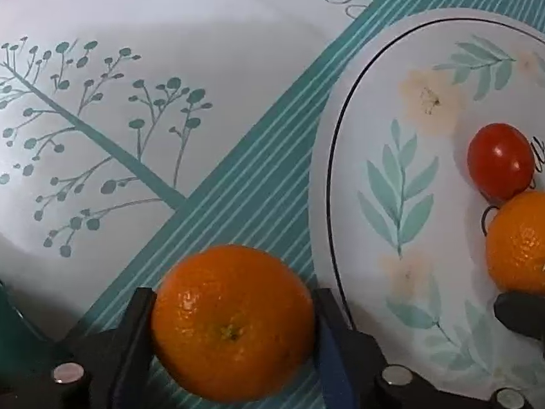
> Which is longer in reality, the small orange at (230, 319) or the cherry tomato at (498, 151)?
the small orange
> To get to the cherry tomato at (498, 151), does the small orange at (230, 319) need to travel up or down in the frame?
up
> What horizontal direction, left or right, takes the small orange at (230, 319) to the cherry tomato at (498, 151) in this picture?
right
